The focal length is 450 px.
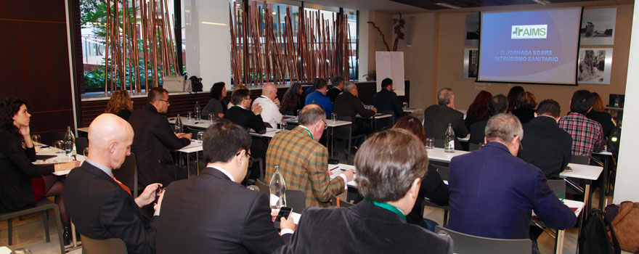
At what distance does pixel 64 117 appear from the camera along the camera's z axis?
253 inches

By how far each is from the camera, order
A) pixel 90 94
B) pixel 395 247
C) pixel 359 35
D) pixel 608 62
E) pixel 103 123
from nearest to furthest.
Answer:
pixel 395 247 → pixel 103 123 → pixel 90 94 → pixel 608 62 → pixel 359 35

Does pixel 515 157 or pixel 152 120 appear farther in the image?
pixel 152 120

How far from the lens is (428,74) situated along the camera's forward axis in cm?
1251

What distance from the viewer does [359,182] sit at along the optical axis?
4.67 feet

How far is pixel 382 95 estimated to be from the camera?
8.59 metres

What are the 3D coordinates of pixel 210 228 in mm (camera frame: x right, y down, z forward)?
(-426, 400, 1771)

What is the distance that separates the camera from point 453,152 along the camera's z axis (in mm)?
4656

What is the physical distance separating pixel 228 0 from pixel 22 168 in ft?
18.7

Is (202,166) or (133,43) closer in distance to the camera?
(202,166)

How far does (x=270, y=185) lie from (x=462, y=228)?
1236mm

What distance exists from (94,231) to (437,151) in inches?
135

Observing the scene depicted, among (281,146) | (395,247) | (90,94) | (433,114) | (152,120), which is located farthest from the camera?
(90,94)

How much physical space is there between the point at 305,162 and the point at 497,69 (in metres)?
9.74

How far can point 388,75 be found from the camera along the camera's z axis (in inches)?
461

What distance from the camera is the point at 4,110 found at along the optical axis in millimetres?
3811

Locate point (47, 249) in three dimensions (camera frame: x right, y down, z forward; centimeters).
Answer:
(-242, 109, 401)

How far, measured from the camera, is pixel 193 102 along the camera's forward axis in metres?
8.00

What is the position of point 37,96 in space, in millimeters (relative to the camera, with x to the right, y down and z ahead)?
(-3829, -419, 6129)

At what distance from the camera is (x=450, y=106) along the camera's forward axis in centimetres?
559

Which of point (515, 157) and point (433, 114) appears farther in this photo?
point (433, 114)

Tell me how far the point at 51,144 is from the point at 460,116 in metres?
5.56

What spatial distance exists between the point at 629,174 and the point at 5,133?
17.4 feet
